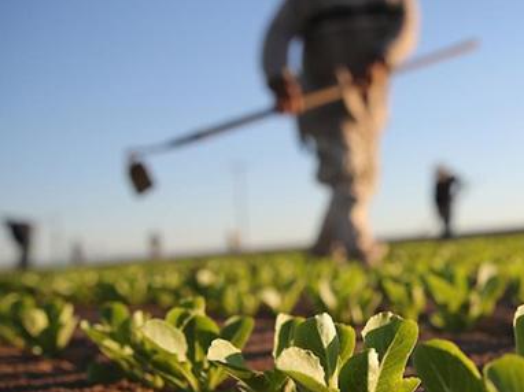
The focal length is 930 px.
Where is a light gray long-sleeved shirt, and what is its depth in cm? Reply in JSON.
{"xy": [342, 28], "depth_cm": 433.1}
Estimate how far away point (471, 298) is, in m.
2.59
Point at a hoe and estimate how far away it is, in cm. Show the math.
Position in the image: (251, 117)
Edge pixels: (128, 166), (476, 40)
Size in the image = √((476 − 128)² + (166 − 40)²) = 370 px
Real size ≈ 165.8 cm
Distance from the camera = focal length × real size ÷ size in the image = 930 × 165.8 ÷ 370 = 416.7 cm
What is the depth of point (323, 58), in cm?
445.8
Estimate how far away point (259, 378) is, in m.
2.04
